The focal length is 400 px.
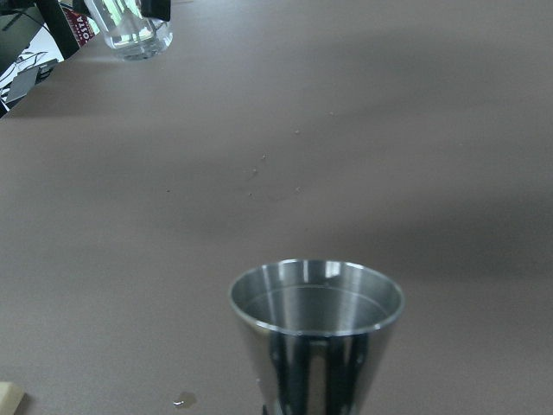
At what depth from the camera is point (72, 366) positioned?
30.1 cm

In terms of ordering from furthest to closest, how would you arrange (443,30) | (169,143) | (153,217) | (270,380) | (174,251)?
(443,30)
(169,143)
(153,217)
(174,251)
(270,380)

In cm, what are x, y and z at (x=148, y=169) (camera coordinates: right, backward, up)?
(-15.4, -48.1, 4.8)

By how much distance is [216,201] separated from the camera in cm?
42.3

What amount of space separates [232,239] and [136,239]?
3.84 inches

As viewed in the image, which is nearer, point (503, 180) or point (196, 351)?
point (196, 351)

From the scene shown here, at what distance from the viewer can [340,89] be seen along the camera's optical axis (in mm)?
570

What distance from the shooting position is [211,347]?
29.8 cm

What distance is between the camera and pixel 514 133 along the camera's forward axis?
1.457 ft

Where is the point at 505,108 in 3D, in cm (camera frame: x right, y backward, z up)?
(27.5, -48.2, 12.2)

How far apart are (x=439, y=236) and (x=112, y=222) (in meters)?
0.320

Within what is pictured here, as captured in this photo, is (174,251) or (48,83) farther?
(48,83)

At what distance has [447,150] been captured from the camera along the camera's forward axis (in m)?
0.436

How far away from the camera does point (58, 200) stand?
0.458 meters

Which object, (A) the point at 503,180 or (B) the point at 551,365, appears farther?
(A) the point at 503,180

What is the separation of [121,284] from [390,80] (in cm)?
44.4

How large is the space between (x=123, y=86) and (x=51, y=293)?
424 mm

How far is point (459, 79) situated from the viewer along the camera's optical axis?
1.802ft

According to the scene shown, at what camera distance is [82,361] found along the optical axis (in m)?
0.303

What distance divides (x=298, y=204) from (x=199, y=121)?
229 mm

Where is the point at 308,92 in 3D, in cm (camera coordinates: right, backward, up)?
(4.6, -57.2, 16.6)

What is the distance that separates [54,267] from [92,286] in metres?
0.054

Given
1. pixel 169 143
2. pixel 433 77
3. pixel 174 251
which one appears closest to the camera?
pixel 174 251
